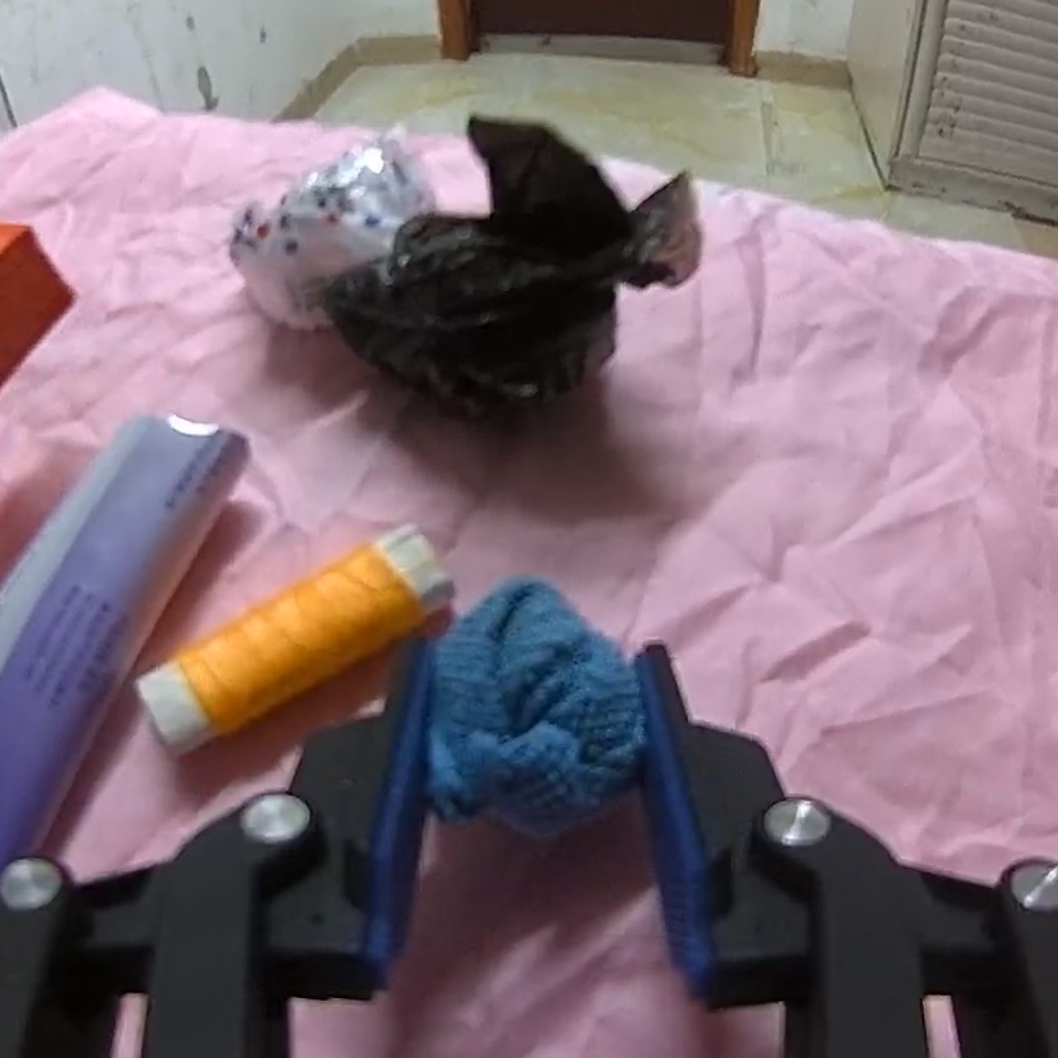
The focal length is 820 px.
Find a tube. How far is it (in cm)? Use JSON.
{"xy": [60, 662], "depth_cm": 12.4}
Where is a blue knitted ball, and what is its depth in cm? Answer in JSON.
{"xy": [532, 721], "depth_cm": 9.9}
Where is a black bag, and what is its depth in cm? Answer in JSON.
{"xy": [486, 296], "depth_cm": 14.5}
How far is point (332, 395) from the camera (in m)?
0.183
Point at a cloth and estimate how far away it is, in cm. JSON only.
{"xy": [985, 568], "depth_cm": 14.3}
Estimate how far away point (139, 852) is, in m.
0.116
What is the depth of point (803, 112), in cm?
189.9
